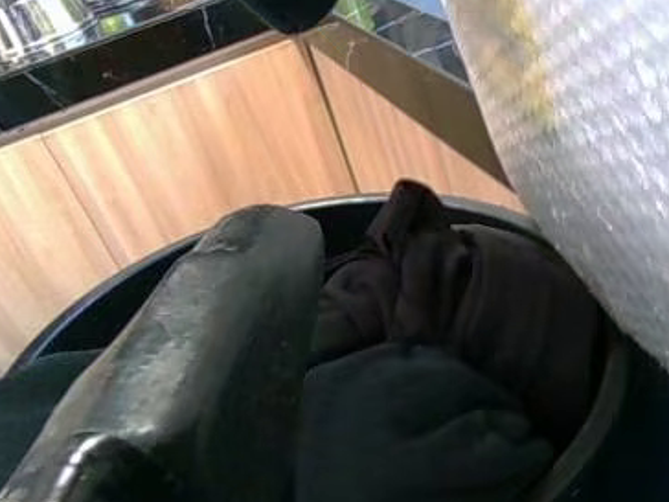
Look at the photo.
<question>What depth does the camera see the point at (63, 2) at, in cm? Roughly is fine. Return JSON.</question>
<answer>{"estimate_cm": 109}</answer>
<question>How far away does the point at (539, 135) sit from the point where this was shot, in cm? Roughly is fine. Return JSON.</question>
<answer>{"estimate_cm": 26}</answer>
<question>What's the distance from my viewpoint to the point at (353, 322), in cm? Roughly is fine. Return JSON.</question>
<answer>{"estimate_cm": 29}</answer>
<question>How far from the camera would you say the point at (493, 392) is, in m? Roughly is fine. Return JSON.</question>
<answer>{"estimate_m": 0.26}</answer>
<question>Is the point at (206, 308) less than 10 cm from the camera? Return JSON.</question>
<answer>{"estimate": true}</answer>
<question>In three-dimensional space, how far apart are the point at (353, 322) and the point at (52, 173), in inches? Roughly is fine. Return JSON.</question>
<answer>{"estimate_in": 34}</answer>
